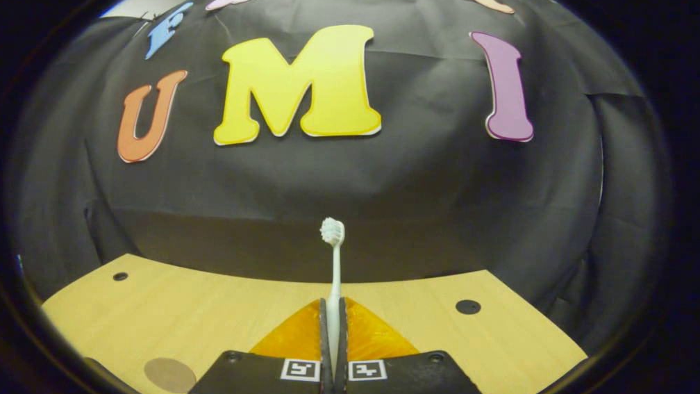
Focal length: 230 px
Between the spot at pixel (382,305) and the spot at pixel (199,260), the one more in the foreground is the spot at pixel (382,305).
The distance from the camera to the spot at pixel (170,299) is 0.31 m.
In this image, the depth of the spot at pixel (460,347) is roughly 0.25 m.
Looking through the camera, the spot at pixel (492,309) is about 0.33 m away.
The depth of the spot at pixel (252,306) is 0.36 m.
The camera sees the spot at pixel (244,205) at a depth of 0.42 m.
